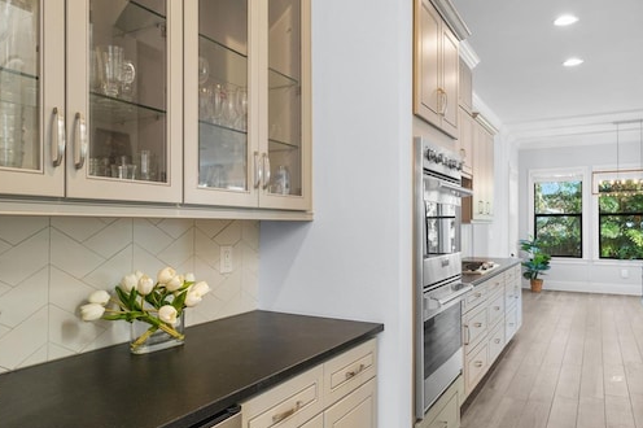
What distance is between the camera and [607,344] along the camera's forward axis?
5339 mm

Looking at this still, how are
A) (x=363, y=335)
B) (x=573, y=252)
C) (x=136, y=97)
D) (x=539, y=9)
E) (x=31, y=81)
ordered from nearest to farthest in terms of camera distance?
(x=31, y=81), (x=136, y=97), (x=363, y=335), (x=539, y=9), (x=573, y=252)

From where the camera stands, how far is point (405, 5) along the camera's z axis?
2.07m

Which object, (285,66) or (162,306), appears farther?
(285,66)

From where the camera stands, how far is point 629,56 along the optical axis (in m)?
4.94

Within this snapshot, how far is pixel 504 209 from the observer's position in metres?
7.71

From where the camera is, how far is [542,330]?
19.8 feet

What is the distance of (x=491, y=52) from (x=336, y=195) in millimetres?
3413

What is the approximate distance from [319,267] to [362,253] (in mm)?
218

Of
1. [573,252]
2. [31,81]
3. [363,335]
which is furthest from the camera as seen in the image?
[573,252]

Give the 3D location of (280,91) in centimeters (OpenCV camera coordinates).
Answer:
(-17, -50, 202)

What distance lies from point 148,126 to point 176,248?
1.93 ft

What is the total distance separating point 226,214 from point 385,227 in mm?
677

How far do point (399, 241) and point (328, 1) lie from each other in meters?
1.09

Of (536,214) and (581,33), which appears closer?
(581,33)

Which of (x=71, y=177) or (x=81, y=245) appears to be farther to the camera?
(x=81, y=245)

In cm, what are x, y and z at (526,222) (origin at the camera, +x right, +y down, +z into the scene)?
(399, 17, 962)

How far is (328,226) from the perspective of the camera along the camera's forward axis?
2159 mm

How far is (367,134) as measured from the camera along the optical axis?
207cm

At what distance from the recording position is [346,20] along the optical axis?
2128 millimetres

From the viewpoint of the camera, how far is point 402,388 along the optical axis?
203 cm

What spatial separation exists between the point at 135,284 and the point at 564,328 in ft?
19.4

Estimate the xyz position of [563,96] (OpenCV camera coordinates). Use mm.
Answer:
(3099, -1497, 6430)
